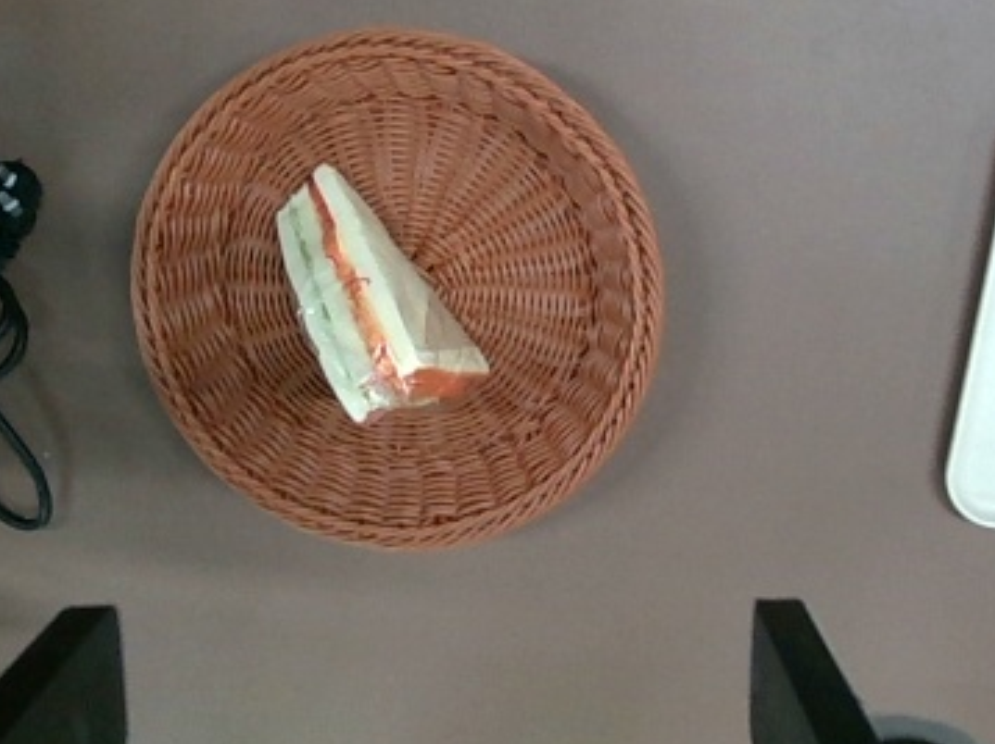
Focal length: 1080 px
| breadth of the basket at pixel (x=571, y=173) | 0.292 m |
